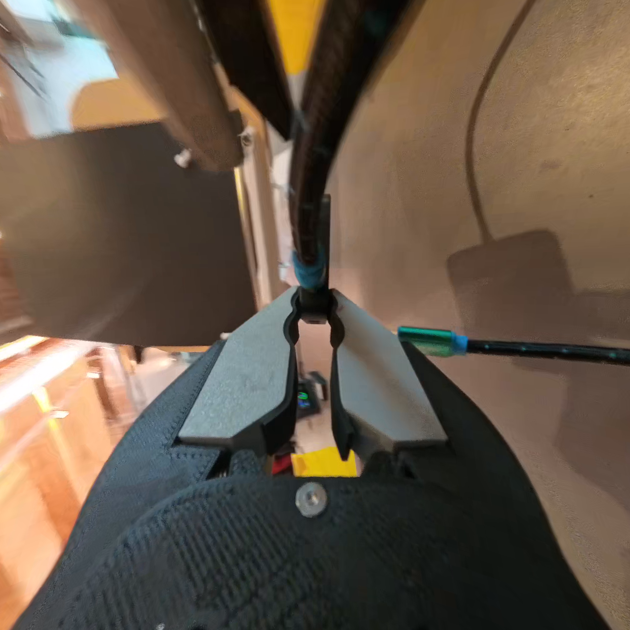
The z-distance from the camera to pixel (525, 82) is 0.128 m.
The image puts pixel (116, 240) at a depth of 0.363 m.
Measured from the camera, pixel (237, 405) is 0.072 m away.
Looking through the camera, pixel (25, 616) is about 0.040 m away.
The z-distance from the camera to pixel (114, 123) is 0.308 m.
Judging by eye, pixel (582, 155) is 0.115 m from the camera.
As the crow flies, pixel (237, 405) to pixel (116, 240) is 0.404 m.
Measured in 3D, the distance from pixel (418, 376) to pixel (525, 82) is 0.156 m.
